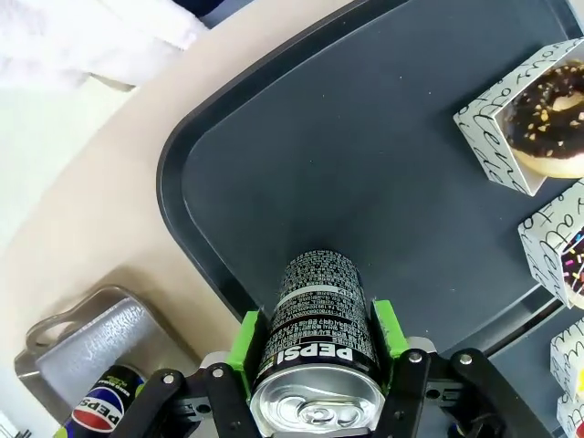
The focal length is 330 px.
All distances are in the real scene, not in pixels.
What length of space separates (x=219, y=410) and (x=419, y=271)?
177 mm

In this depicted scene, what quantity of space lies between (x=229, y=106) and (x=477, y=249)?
197 millimetres

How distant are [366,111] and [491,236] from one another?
0.414 feet

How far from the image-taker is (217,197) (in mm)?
217

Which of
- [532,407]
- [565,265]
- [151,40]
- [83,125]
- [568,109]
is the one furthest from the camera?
[532,407]

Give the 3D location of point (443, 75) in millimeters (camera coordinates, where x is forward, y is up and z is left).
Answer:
(181, 94, -96)

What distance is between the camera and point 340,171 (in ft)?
0.67

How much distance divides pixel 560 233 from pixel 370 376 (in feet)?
0.56

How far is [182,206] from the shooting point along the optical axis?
0.22 metres

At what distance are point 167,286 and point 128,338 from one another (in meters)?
0.07

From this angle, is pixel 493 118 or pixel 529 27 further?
pixel 529 27

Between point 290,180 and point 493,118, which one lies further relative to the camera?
point 290,180

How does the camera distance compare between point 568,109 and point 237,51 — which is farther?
point 237,51

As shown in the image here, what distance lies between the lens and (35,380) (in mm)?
292

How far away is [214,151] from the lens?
20.8 centimetres

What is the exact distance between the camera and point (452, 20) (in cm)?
16.9

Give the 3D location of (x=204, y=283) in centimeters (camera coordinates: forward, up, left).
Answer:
(23.8, -4.4, 6.5)

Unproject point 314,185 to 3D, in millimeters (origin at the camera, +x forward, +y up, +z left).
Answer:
(209, 24, -14)

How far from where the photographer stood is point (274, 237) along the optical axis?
0.22 m

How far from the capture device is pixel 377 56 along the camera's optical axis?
0.597ft

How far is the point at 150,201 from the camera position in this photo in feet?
0.73

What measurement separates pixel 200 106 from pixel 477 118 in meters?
0.16

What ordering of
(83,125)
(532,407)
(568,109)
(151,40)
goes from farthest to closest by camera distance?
(532,407), (83,125), (151,40), (568,109)
